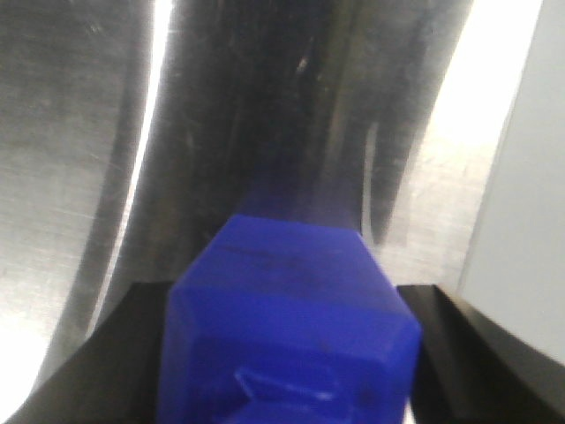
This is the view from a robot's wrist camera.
<question>Quick one: depth of the surface at (527, 357)? Write numbers in words.</question>
<answer>eight centimetres</answer>
<question>Distance of the block at (291, 283) from the lens? Write numbers in words.</question>
<answer>eight centimetres</answer>
<question>What's the z-distance of the surface at (473, 328) from the camera? Write numbers in words.</question>
<answer>eight centimetres</answer>
<question>I need to know which is nearer the camera, the surface at (277, 387) or the surface at (42, 367).</question>
<answer>the surface at (277, 387)</answer>
<question>What distance is the surface at (86, 384) from the camera at? Write numbers in words.</question>
<answer>seven centimetres</answer>
<question>Please tell me whether the surface at (78, 156) or the surface at (317, 319) is farther from the camera.</question>
<answer>the surface at (78, 156)</answer>
